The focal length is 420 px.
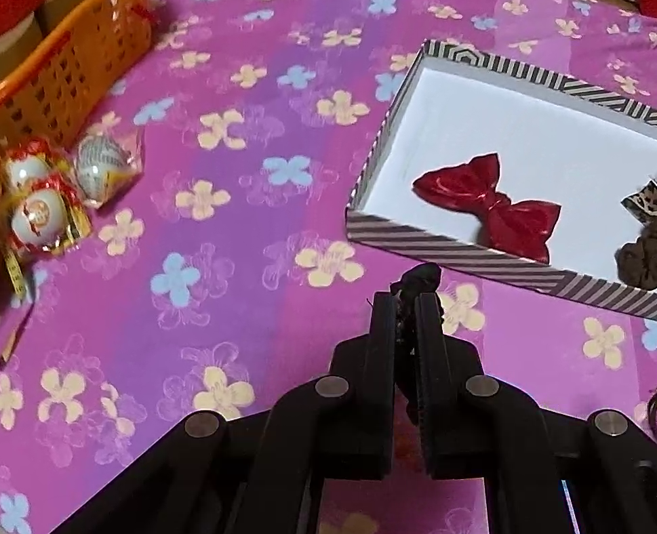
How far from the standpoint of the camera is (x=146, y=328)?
0.265 meters

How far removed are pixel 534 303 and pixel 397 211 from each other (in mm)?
117

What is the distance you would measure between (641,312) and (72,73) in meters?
0.531

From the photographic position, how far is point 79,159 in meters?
0.293

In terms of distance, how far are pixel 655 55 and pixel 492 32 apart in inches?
10.84

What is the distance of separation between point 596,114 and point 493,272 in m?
0.237

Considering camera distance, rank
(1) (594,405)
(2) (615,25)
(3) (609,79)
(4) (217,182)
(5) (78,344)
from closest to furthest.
(1) (594,405)
(5) (78,344)
(4) (217,182)
(3) (609,79)
(2) (615,25)

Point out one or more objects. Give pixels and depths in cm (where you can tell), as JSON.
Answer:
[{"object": "red bow", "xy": [491, 205], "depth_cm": 27.1}, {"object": "orange basket", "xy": [47, 80]}, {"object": "striped box", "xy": [514, 270], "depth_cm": 24.4}]

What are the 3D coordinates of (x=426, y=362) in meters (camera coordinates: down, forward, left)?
(0.022, 0.089, -0.021)

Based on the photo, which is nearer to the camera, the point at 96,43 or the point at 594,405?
the point at 594,405

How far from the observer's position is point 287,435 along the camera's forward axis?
0.239ft

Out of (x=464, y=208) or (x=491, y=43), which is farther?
(x=491, y=43)

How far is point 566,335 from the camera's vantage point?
0.243 metres

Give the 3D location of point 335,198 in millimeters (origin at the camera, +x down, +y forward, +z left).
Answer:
(-50, 309, -5)

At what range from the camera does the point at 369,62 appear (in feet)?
1.295

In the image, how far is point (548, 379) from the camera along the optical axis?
23.1 cm

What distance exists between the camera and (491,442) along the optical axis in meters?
0.070

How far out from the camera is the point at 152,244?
0.297 meters
